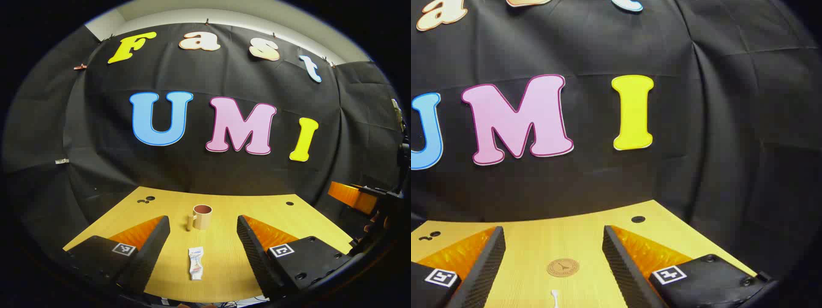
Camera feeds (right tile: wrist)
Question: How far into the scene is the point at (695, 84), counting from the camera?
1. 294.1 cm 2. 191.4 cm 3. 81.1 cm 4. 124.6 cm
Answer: 3

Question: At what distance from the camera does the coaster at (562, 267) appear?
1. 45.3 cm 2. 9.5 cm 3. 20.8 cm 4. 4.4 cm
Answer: 1

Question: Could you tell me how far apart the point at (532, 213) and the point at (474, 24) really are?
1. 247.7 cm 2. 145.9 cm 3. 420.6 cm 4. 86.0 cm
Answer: 4

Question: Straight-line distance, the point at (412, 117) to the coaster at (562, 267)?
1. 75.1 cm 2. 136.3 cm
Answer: 1

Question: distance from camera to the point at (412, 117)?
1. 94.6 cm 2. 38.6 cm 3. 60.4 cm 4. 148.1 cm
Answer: 2

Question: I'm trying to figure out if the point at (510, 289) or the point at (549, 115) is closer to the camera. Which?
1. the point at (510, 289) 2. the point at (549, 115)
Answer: 1

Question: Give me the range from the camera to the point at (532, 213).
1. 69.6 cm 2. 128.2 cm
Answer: 1

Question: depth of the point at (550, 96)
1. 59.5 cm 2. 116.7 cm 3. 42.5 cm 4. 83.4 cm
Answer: 1

